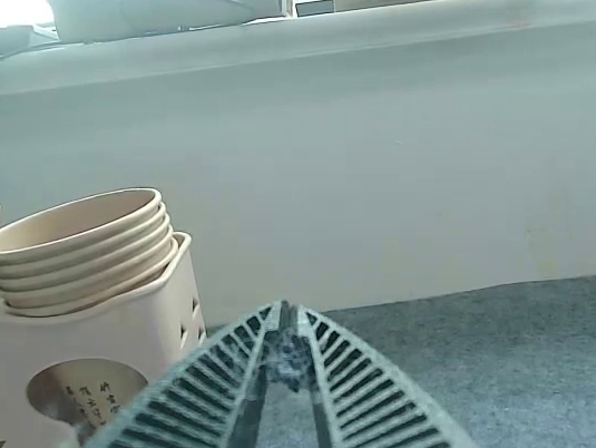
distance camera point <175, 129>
44.7 centimetres.
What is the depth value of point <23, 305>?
19.6 centimetres.
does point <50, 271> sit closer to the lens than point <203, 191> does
Yes.
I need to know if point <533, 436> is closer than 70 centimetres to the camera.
Yes.
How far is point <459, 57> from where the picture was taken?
42.1 centimetres.
